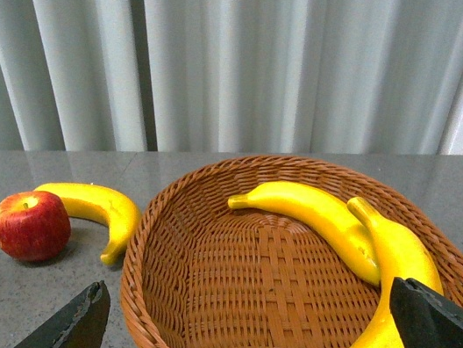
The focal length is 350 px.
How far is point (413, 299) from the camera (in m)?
0.090
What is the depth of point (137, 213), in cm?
38.3
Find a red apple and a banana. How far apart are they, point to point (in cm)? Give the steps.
Red apple: pixel (32, 222), depth ≈ 33.3 cm
Banana: pixel (102, 205), depth ≈ 39.5 cm
Difference in the image plane ≈ 5.2 cm
Depth difference = 39.5 - 33.3 = 6.2 cm
Straight-line distance = √(difference in the image plane² + depth difference²) = √(5.2² + 6.2²) = 8.1 cm
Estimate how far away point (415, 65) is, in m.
0.573
